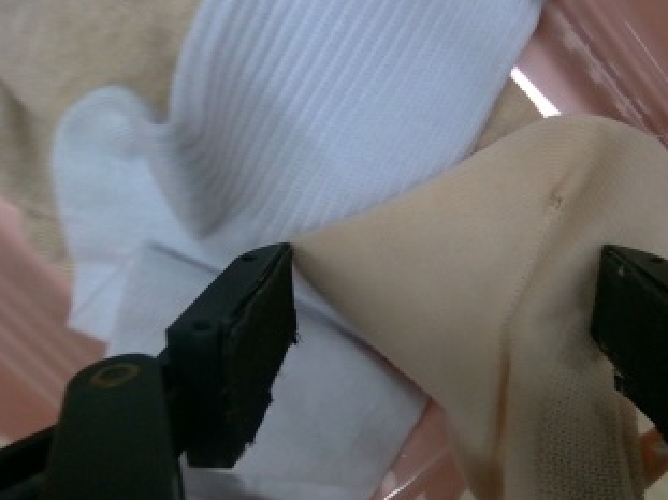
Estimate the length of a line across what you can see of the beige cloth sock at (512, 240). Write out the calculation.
True size ≈ 6.9 cm
Opposite edges: (448, 424), (555, 118)
Size in the image = √((555 − 448)² + (424 − 118)²) = 324 px
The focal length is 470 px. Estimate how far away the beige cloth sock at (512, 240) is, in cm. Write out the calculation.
Distance = focal length × true size / size in the image = 470 × 6.9 / 324 = 10.0 cm
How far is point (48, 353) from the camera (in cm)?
12.7
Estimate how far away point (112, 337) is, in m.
0.111
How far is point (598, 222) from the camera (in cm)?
9.5
